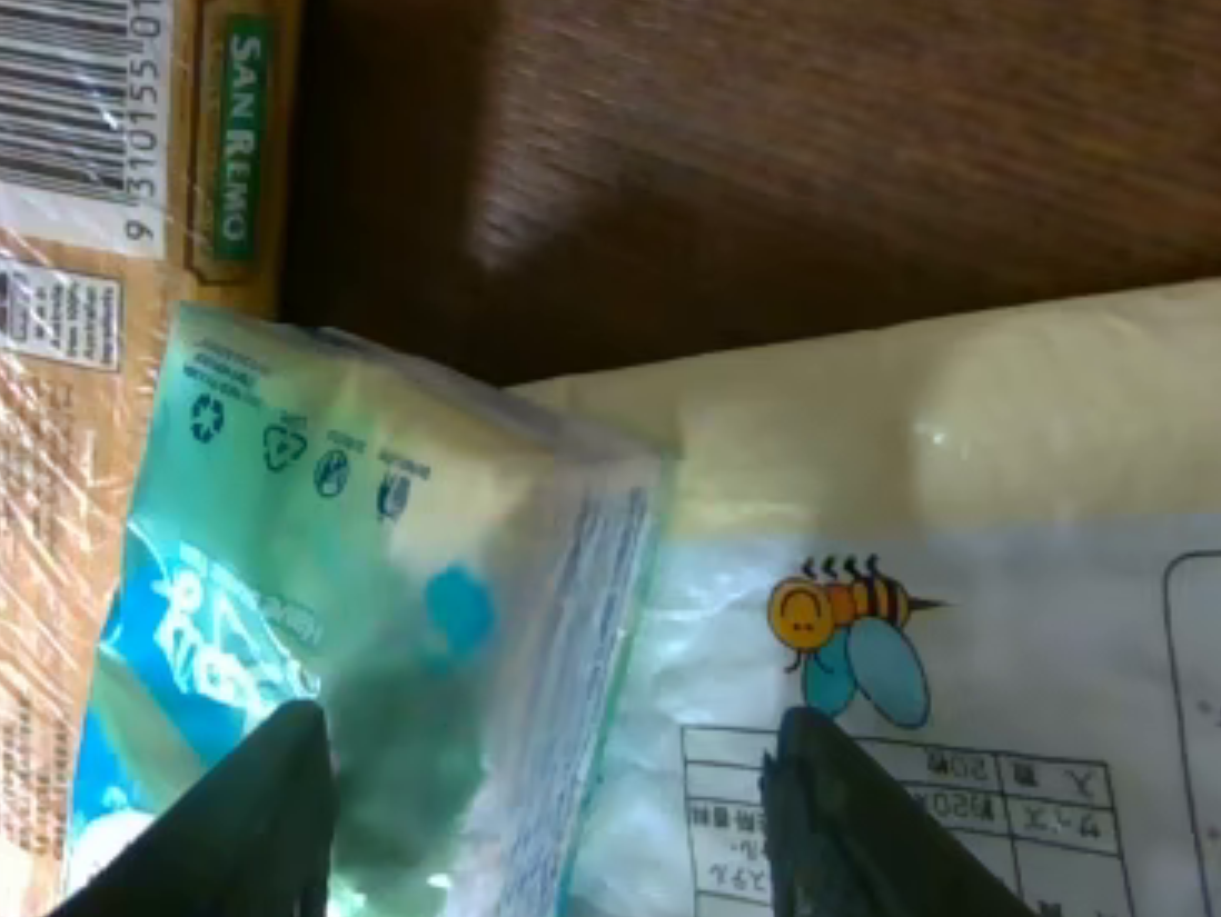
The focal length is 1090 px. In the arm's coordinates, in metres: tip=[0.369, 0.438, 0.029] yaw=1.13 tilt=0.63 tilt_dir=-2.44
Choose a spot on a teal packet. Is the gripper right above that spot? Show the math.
Teal packet: at (325, 668)
Spot straight below the gripper: (541, 759)
Gap right in the picture ~ -0.014 m
Gap up in the picture ~ 0.009 m
Picture right, in the arm's axes = (cos(yaw), sin(yaw)) = (cos(1.13), sin(1.13)) = (0.427, 0.904)
Picture up, in the arm's axes = (-sin(yaw), cos(yaw)) = (-0.904, 0.427)
Move = gap right * picture right + gap up * picture up = -0.014 * (0.427, 0.904) + 0.009 * (-0.904, 0.427) = (-0.014, -0.009) m
Target = tip + move = (0.369, 0.438) + (-0.014, -0.009) = (0.355, 0.429) m
Length of the move = sqrt((-0.014)**2 + (-0.009)**2) = 0.017 m
Lined up (within 0.02 m)? 0.017 < 0.02, so yes
